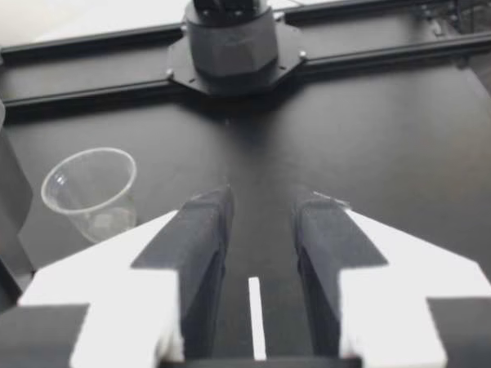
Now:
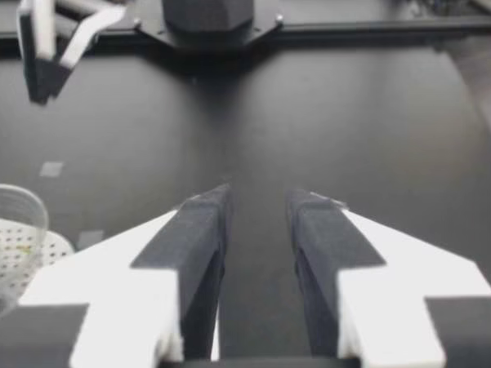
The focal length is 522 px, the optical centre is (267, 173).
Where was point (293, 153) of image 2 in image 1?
[325, 184]
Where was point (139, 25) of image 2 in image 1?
[172, 75]
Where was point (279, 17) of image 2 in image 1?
[302, 53]
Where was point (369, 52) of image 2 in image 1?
[393, 77]
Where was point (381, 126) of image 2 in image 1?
[409, 150]
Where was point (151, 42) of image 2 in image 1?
[184, 91]
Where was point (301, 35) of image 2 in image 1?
[326, 67]
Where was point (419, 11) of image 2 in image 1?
[440, 31]
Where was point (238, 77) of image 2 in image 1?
[267, 114]
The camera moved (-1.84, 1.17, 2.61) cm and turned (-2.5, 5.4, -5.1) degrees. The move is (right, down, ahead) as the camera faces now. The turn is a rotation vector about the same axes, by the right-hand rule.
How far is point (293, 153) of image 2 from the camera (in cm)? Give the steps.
In image 1: (325, 184)
Lens distortion: small
With the camera's turn undone = (325, 184) rotated by (2.5, -5.4, 5.1) degrees = (275, 164)
Disparity in x = 275 - 293 = -18 px
Pixels from centre = 275 - 267 = 8 px
Depth = (focal length * move right - pixels from centre * move ahead) / disparity = (522 * (-1.84) - 8 * 2.61) / (-18) = (-960.48 - 20.88) / (-18) = -981.36 / (-18) = 54.5 cm
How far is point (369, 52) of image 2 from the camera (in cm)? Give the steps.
In image 1: (393, 77)
Lens distortion: small
With the camera's turn undone = (393, 77) rotated by (2.5, -5.4, 5.1) degrees = (352, 65)
Disparity in x = 352 - 369 = -17 px
Pixels from centre = 352 - 267 = 85 px
Depth = (focal length * move right - pixels from centre * move ahead) / disparity = (522 * (-1.84) - 85 * 2.61) / (-17) = (-960.48 - 221.85) / (-17) = -1182.33 / (-17) = 69.5 cm
